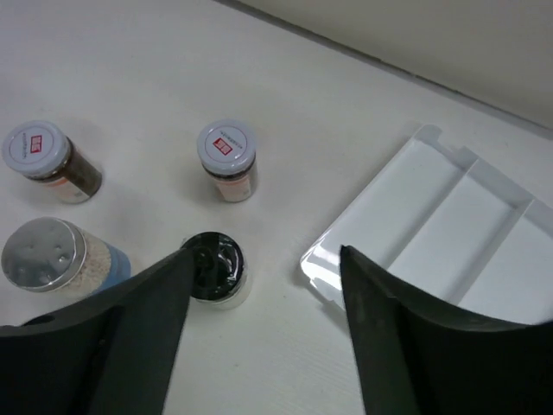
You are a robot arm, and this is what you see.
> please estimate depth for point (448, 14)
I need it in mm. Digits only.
430
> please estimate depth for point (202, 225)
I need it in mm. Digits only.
424
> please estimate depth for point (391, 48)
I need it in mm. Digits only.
510
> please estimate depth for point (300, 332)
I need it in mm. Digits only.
384
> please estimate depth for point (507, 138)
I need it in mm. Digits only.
479
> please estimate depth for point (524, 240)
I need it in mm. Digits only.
424
